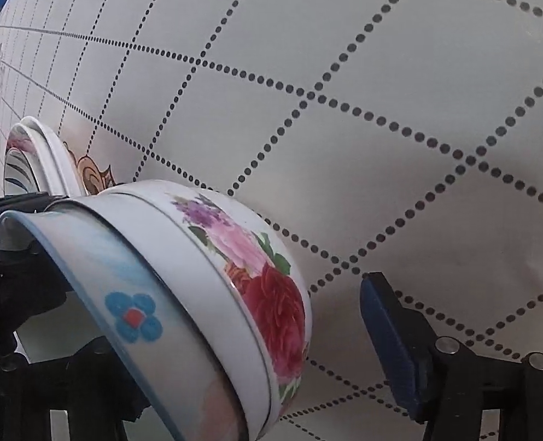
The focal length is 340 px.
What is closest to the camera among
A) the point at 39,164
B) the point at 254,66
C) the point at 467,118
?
the point at 467,118

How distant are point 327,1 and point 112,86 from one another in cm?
13.8

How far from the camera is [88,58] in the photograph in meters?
0.18

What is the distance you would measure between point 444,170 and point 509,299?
48 millimetres

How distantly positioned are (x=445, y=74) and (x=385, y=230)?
0.05m

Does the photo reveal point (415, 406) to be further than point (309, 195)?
No

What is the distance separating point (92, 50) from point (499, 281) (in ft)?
0.81

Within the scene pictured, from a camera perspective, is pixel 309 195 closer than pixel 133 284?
No

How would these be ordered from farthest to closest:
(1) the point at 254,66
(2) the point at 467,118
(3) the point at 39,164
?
(3) the point at 39,164, (1) the point at 254,66, (2) the point at 467,118

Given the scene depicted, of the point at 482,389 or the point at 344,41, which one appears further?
the point at 344,41

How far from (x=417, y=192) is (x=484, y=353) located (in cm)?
6.4

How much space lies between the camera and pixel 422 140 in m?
0.09

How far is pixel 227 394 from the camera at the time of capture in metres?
0.07

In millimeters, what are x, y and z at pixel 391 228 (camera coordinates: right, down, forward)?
(39, 3, 105)

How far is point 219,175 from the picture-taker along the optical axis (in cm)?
14.0

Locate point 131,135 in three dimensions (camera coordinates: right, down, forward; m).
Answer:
(-0.077, -0.046, 0.171)

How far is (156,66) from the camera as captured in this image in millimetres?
147

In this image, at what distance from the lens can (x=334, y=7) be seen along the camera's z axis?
0.09 m

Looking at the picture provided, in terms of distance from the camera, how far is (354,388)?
131 mm

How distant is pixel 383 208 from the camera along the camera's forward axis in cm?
10.5

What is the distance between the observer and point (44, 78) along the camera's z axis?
235 millimetres

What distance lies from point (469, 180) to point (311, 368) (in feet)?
0.34

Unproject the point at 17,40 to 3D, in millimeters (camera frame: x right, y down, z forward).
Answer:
(-315, -211, 281)
